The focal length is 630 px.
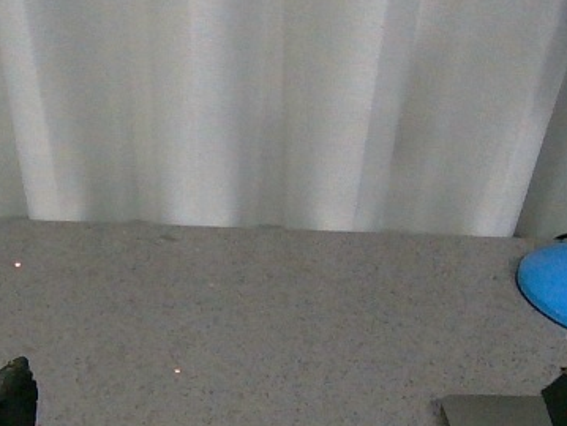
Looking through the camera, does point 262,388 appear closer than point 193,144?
Yes

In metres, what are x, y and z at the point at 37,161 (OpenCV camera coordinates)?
(-0.233, -0.048, 0.583)

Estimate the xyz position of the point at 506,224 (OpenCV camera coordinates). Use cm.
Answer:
(22.4, 1.3, 65.6)

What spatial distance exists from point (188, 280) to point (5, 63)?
0.25 m

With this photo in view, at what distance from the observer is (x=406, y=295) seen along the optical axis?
55.4 centimetres

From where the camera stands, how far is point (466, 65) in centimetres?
57.5

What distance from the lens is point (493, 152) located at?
611mm

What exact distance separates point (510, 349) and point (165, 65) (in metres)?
0.37

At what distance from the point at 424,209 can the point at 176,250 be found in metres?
0.25

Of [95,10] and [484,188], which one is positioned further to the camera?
[484,188]

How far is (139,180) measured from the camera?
62.0 centimetres

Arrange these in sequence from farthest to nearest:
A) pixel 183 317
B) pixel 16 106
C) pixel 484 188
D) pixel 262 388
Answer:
pixel 484 188 > pixel 16 106 > pixel 183 317 > pixel 262 388

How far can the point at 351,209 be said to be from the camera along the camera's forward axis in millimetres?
632

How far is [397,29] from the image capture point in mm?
551

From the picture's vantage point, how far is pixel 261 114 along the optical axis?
0.59 metres

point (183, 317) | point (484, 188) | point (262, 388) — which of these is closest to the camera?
point (262, 388)

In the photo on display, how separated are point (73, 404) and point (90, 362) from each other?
4.3 centimetres

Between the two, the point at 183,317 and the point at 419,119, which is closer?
the point at 183,317

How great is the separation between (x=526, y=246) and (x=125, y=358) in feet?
1.37

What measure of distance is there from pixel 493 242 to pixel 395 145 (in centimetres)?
14.9

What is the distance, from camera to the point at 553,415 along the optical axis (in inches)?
4.03

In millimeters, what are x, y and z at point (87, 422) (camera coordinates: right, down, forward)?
(-128, 137, 396)

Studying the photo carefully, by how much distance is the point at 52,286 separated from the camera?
0.52m
